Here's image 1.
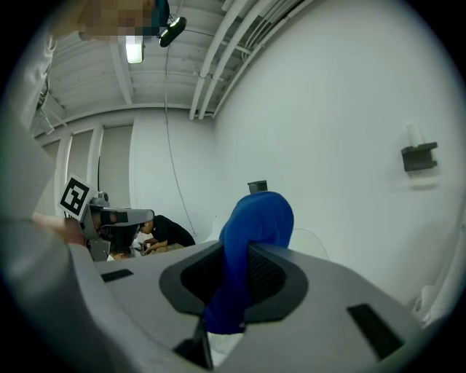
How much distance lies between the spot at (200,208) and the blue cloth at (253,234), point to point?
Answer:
It's about 179.4 centimetres.
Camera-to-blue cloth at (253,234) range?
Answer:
About 10.0 centimetres.
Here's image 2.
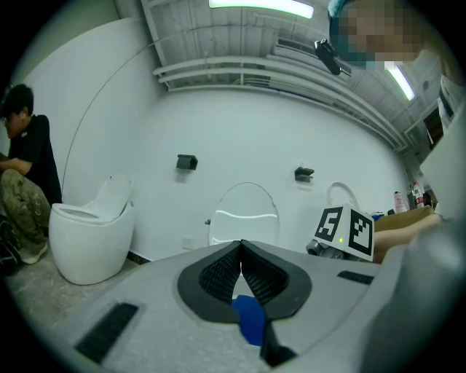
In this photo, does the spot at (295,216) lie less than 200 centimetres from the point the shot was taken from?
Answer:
Yes.
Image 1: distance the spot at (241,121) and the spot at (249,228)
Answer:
About 140.0 centimetres, straight-line.
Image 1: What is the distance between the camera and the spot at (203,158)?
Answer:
Estimated at 186.7 centimetres.
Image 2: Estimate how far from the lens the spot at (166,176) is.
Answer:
Close to 95.4 centimetres.
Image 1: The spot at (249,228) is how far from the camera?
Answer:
10.0 centimetres, roughly.
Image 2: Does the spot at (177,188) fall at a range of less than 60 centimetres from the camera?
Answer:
No.
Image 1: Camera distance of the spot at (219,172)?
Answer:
Approximately 195.7 centimetres.
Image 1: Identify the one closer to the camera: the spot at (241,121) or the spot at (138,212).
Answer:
That's the spot at (138,212).
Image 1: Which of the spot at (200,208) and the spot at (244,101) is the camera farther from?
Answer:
The spot at (200,208) is further away.
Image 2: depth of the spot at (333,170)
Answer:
Around 101.7 centimetres.
